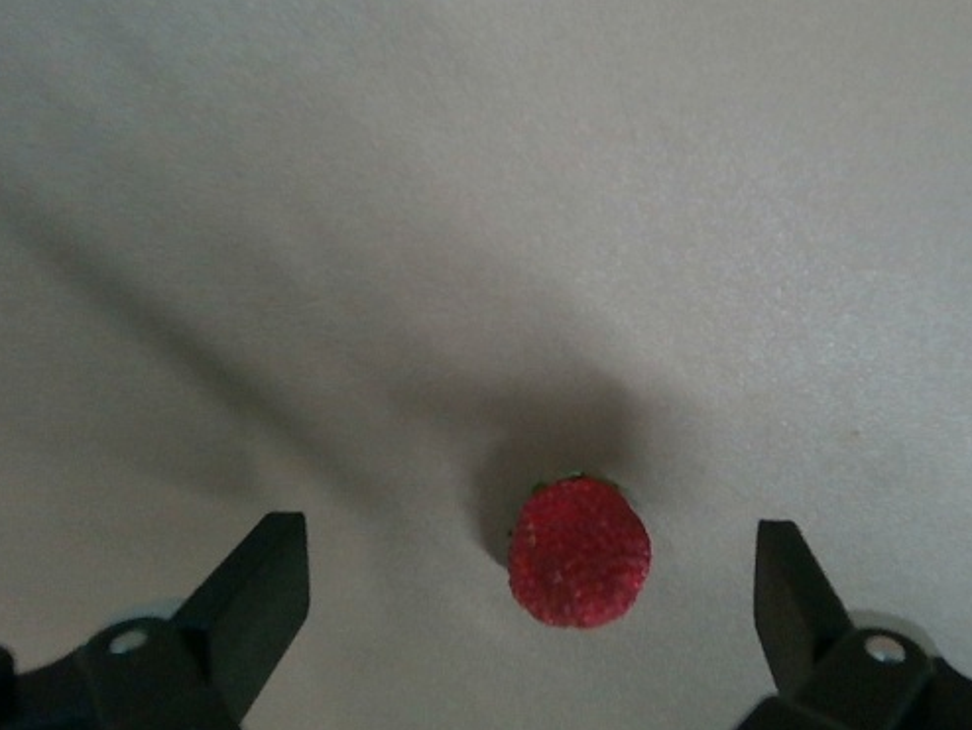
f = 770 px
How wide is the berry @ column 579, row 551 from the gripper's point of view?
About 2.9 cm.
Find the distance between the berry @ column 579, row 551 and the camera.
About 15.3 cm.
